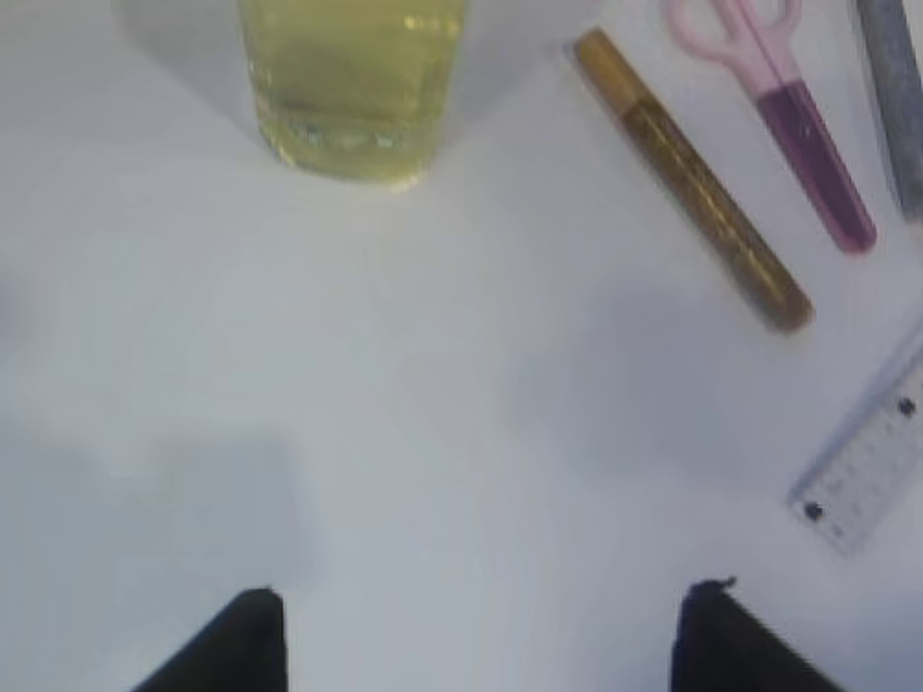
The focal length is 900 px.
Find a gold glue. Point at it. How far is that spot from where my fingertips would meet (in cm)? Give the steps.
Where the fingertips would meet: pixel (481, 651), depth: about 12.0 cm
Gold glue: pixel (690, 177), depth: about 31.4 cm
Ahead = object depth - fingertip depth = 31.4 - 12.0 = 19.4 cm
Right of the fingertips: about 7.6 cm
Down from the fingertips: about -11.3 cm
Total distance = sqrt(ahead^2 + right^2 + down^2) = sqrt(19.4^2 + 7.6^2 + (-11.3)^2) = 23.7 cm
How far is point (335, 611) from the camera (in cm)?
28.2
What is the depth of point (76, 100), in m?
0.300
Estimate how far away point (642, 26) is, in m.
0.335
